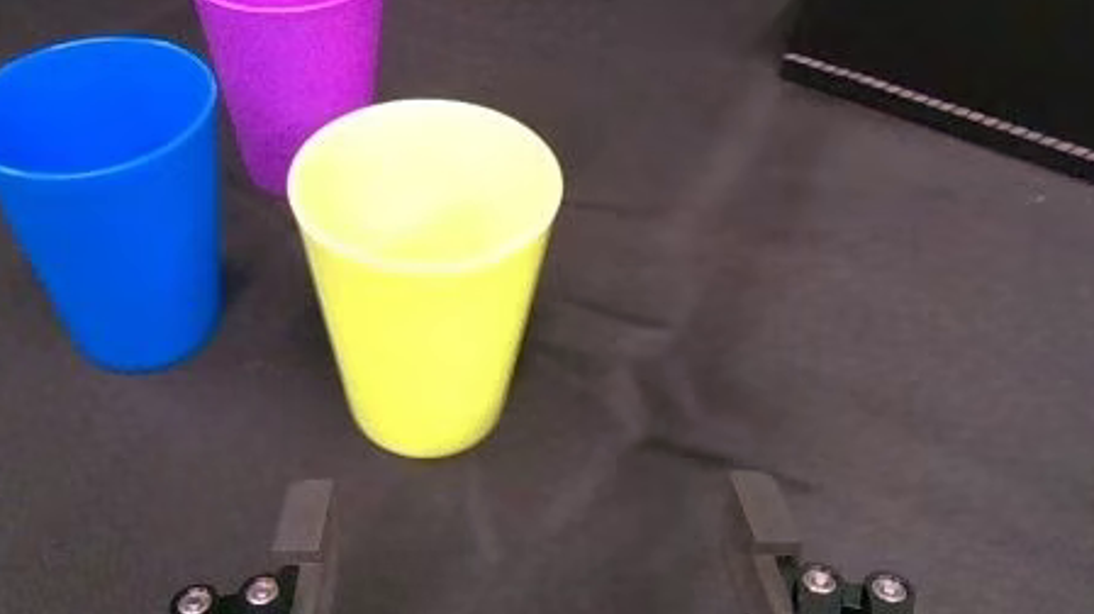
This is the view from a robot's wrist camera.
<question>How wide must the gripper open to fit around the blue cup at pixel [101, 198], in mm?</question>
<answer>55 millimeters</answer>
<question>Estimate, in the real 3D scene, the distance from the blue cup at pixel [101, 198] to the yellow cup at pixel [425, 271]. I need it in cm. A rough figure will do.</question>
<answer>8 centimeters</answer>
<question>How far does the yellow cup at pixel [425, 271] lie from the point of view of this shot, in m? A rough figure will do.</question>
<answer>0.20 meters</answer>
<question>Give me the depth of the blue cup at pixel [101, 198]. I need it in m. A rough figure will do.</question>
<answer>0.23 meters</answer>
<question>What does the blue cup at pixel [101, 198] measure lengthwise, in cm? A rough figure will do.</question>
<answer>9 centimeters</answer>
